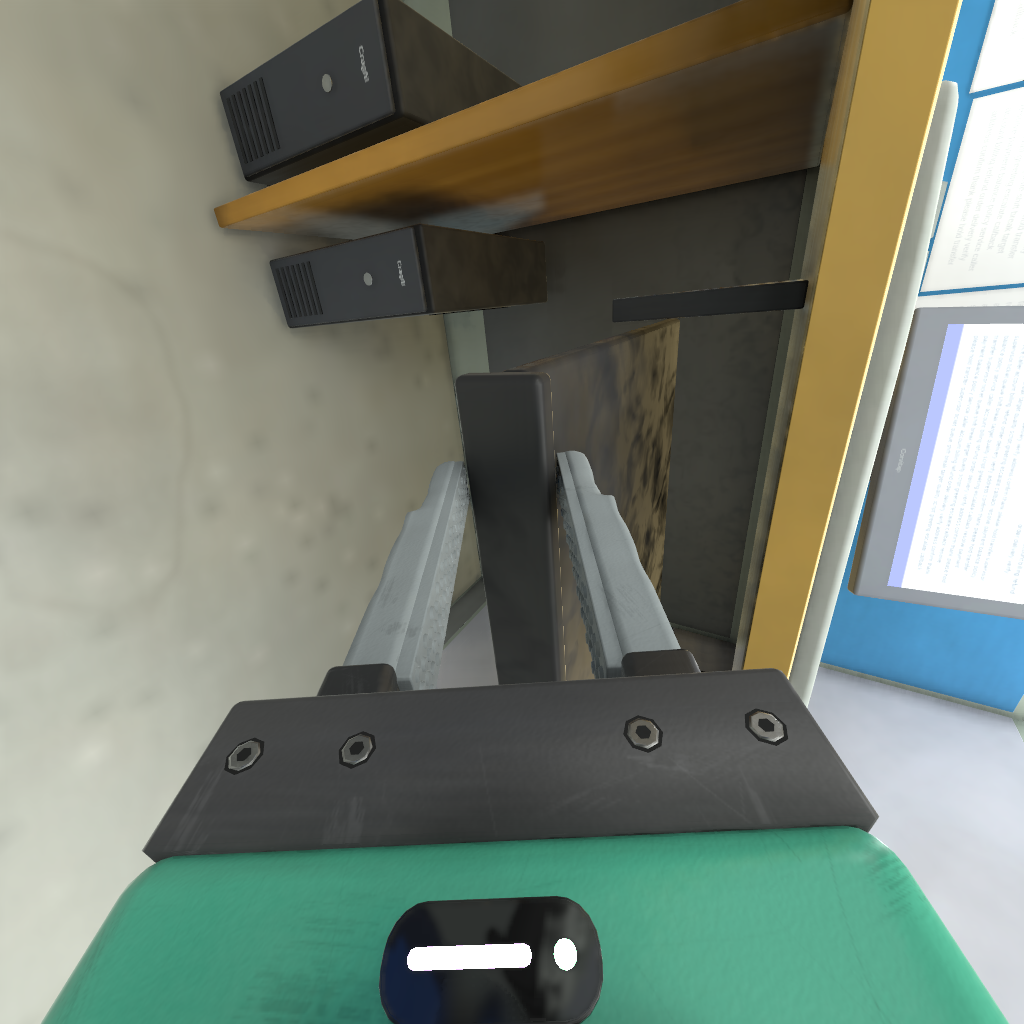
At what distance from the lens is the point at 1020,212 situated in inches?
21.13

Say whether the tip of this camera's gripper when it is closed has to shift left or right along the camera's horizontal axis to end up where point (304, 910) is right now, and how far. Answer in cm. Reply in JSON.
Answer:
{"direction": "left", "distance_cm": 2.0}

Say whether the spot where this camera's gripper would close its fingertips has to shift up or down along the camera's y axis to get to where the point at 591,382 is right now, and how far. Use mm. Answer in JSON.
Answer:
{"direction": "up", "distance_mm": 44}

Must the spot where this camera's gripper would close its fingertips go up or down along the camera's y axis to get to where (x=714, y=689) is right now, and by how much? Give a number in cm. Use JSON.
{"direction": "down", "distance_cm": 3.8}

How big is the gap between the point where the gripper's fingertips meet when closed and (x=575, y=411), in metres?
0.04

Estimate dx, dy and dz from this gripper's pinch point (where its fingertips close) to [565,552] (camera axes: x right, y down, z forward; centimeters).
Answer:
(2.4, 3.3, 2.6)

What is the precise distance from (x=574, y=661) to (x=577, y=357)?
6.04 inches

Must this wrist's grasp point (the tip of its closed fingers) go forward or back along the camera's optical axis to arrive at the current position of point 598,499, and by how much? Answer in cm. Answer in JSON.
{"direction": "back", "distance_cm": 4.1}

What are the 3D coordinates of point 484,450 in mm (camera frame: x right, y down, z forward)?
(-10, -22, 150)

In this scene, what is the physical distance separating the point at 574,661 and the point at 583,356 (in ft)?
0.50

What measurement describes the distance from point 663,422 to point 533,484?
0.734ft

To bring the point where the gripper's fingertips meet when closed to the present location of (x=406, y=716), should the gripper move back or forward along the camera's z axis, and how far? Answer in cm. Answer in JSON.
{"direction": "back", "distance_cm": 10.9}

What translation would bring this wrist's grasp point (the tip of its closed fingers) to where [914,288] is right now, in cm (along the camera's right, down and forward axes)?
(17.9, -8.5, 2.2)

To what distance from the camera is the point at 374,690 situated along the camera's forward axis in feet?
0.24

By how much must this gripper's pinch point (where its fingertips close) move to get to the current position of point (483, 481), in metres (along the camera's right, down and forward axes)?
(-0.010, 0.003, -0.012)

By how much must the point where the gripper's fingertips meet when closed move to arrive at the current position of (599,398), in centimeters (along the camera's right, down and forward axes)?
(4.2, -4.0, 3.5)

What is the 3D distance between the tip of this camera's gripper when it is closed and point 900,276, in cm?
19.7

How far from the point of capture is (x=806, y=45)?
0.29 metres

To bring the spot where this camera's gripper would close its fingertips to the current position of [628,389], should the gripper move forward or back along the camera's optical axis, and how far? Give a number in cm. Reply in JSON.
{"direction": "forward", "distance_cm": 7.2}

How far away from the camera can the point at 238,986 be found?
3.7 cm
